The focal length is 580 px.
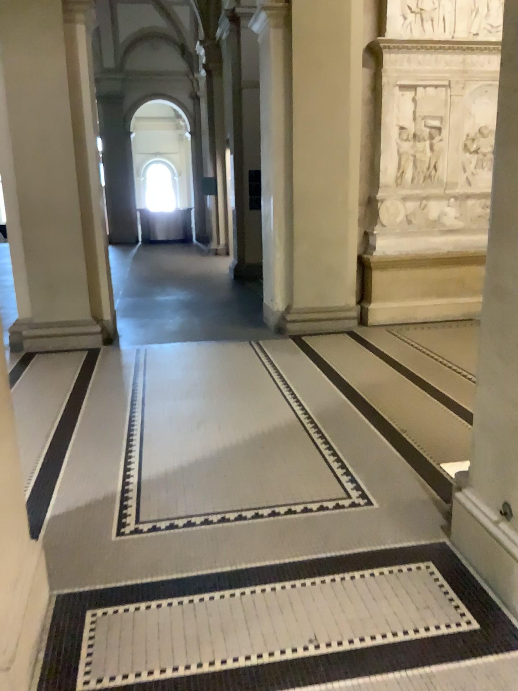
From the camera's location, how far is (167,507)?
2.81 meters

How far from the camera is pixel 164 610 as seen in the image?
2.13 meters

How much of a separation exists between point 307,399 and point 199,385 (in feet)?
2.86

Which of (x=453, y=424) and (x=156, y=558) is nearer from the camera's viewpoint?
(x=156, y=558)

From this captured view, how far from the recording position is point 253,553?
245 centimetres

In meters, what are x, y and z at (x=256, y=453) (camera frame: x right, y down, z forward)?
(-0.01, 0.67, 3.37)

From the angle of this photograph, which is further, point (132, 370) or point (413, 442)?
point (132, 370)

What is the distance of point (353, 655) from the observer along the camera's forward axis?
189cm

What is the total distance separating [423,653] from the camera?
6.25 ft

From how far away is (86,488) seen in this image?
3.01 meters

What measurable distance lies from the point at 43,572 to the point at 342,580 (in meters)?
1.13

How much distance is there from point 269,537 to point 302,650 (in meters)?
0.66

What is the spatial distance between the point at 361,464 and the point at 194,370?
2057 millimetres

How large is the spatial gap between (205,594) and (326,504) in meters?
0.82

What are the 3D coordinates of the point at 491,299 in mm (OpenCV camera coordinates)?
(836, -137, 2078)

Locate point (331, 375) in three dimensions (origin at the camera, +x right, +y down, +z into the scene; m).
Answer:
(0.60, 0.30, 4.71)

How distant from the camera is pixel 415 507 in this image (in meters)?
2.77

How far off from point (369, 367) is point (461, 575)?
270 centimetres

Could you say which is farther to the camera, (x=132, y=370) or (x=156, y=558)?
(x=132, y=370)

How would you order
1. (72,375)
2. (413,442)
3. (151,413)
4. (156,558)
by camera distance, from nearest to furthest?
(156,558)
(413,442)
(151,413)
(72,375)

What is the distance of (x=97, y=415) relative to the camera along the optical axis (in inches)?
157

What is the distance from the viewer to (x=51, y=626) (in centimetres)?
204

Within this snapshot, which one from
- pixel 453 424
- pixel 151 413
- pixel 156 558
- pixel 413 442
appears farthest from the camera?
pixel 151 413
